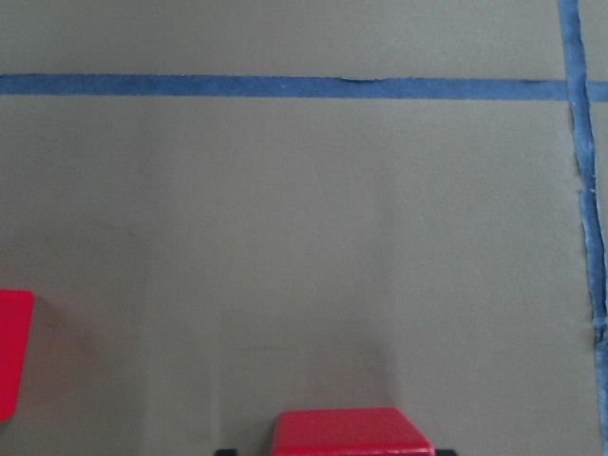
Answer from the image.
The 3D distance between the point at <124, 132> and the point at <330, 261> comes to 10.7 centimetres.
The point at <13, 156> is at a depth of 19.2 centimetres.
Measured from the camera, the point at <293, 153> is 19.6 centimetres away.
